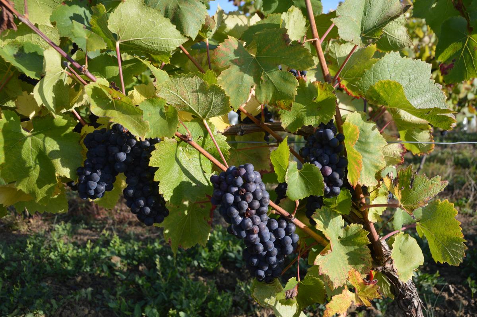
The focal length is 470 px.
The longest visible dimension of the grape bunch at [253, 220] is 135 mm.
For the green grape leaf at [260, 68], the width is 110 mm.
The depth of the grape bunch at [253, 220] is 538 mm.
